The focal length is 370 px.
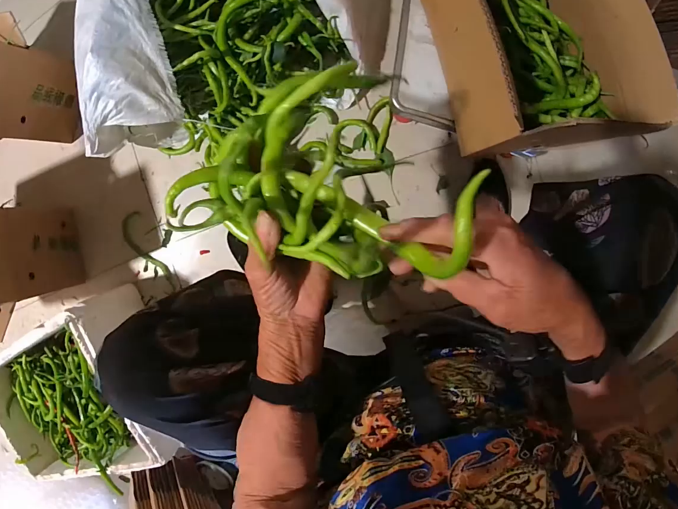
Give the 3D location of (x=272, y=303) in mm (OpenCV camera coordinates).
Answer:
(-56, 42, 307)

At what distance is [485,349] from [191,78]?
0.695 m

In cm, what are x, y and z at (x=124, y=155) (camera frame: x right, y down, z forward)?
(-46.9, -22.8, 69.5)

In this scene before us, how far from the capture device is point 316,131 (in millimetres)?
682

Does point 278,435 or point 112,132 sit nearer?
point 278,435

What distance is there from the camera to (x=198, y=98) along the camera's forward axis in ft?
2.170

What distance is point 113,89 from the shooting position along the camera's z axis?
463 millimetres

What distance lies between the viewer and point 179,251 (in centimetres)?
74.1

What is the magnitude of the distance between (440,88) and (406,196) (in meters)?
0.224

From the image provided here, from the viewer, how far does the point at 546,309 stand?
214 millimetres

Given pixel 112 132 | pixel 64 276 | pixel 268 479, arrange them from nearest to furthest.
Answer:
1. pixel 268 479
2. pixel 112 132
3. pixel 64 276

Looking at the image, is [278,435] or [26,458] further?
[26,458]

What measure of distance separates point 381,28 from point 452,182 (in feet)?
1.142

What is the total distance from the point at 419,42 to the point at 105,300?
794mm

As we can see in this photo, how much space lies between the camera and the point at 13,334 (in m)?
0.775

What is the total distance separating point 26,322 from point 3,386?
215 mm

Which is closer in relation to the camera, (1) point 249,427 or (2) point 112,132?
(1) point 249,427

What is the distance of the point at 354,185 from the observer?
718 millimetres

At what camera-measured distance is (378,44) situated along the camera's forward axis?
666 millimetres

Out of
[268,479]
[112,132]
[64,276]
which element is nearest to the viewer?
[268,479]

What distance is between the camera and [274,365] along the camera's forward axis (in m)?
0.321

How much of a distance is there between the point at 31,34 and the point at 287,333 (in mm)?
1105

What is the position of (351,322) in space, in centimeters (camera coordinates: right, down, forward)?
(2.6, 13.0, 69.6)
